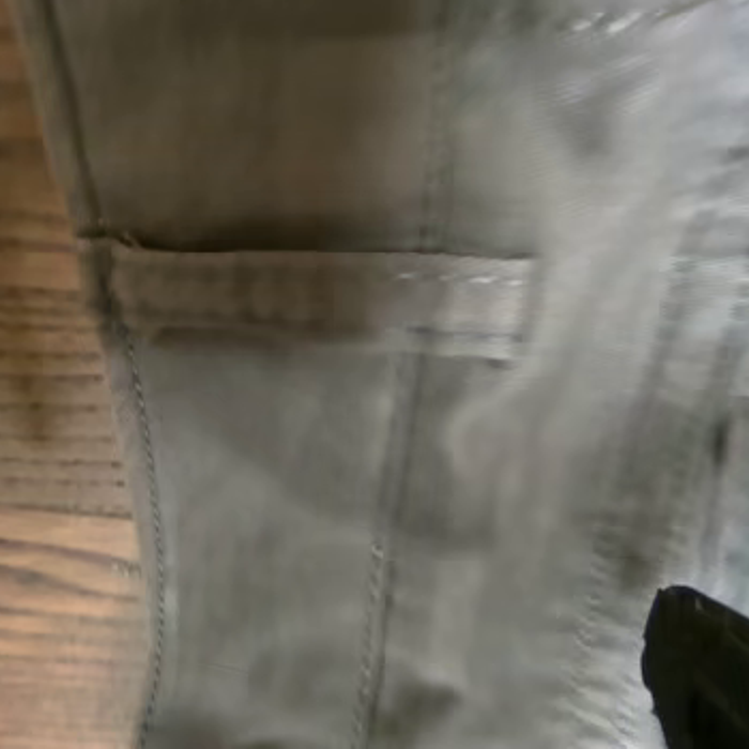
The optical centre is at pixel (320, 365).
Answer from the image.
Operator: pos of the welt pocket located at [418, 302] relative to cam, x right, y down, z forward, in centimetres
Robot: (1.4, -0.9, 10.1)
